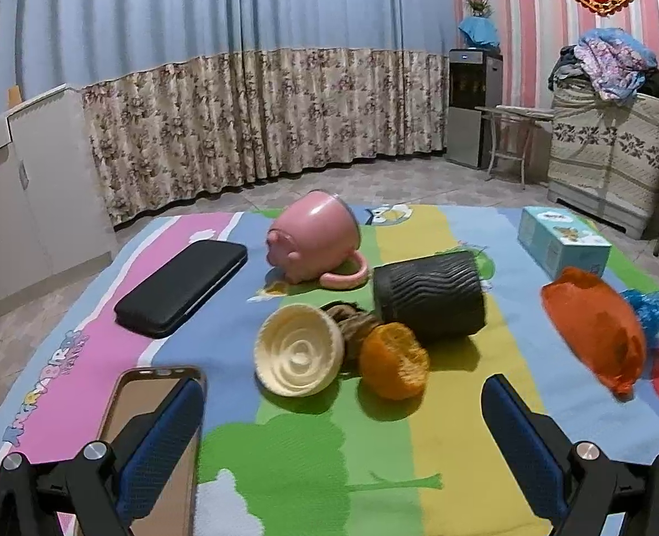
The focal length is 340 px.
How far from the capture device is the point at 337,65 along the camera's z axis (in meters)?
2.204

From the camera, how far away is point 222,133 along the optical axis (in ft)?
6.658

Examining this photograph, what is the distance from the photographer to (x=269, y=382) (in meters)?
0.212

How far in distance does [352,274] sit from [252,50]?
7.096 ft

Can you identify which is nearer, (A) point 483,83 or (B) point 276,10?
(B) point 276,10

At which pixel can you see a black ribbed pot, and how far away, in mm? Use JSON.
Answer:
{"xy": [429, 292], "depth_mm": 217}

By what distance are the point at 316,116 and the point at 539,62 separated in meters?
1.835

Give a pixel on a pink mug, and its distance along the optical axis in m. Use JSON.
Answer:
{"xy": [316, 237], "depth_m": 0.305}

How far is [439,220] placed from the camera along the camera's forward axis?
0.433 meters

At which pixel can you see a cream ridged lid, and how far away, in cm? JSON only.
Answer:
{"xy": [299, 357], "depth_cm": 22.1}

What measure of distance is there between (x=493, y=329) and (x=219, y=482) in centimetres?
22.8

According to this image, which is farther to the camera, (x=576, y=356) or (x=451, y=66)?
(x=451, y=66)

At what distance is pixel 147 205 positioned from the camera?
6.518ft

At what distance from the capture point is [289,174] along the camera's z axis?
2.521 m

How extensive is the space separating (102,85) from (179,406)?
2.206 m

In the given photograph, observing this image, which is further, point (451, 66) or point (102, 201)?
point (451, 66)

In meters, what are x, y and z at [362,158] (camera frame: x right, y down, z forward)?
(0.271, -0.926, 2.787)

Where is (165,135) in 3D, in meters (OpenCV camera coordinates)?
(-1.035, -0.842, 1.864)

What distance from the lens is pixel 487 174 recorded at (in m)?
2.412

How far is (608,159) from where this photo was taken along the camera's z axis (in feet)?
4.674
